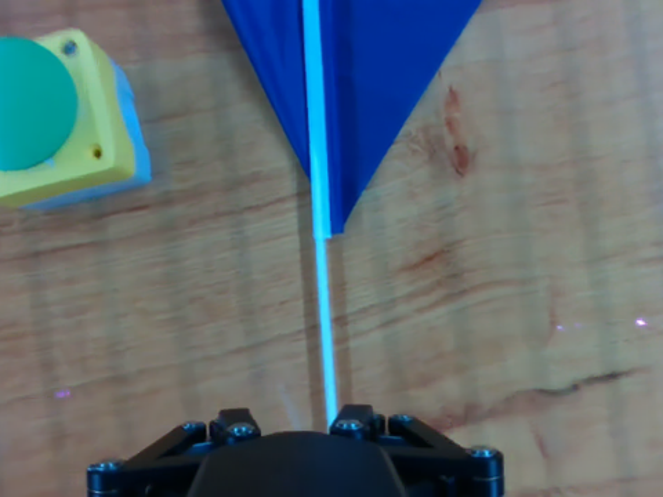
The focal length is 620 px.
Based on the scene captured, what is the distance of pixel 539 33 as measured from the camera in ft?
1.193

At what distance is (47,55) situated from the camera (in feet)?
0.902

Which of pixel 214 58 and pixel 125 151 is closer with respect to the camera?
pixel 125 151

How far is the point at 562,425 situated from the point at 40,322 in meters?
0.305

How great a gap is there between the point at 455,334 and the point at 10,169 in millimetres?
246

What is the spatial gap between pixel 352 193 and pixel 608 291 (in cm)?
15.5

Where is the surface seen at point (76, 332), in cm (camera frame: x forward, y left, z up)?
(35.6, 14.8, -4.9)

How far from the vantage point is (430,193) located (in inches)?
14.22

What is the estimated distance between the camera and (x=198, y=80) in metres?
0.360

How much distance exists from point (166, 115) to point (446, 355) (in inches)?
8.38

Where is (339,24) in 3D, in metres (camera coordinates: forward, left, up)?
(0.359, -0.004, 0.128)

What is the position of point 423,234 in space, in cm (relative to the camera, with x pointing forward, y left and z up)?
(36.1, -5.3, 0.8)

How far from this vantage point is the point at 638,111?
364 mm

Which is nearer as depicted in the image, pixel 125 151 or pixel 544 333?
pixel 125 151

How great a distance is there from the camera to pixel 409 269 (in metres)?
0.360

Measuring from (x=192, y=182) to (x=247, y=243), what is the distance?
0.156 feet

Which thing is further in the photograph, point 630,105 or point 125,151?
point 630,105

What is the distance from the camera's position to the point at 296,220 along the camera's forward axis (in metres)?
0.359

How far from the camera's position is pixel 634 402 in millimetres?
362

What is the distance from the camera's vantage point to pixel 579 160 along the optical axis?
36.3cm

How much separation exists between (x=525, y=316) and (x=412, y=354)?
6.7 centimetres
